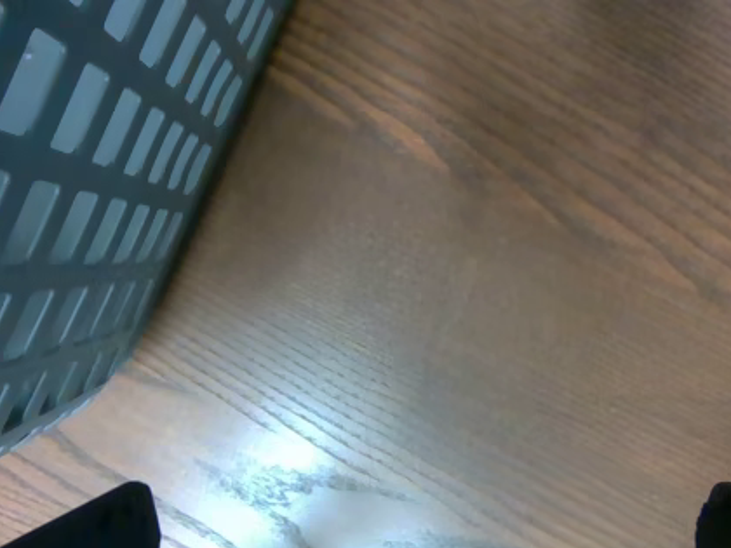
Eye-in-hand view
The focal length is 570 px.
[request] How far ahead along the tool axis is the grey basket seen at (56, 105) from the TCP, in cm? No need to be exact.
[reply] 9
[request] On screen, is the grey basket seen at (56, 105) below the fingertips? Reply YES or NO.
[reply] NO
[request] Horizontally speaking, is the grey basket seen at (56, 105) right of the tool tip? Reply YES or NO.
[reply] NO
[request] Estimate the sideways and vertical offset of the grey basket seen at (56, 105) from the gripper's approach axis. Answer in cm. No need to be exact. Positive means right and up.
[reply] [-10, 6]
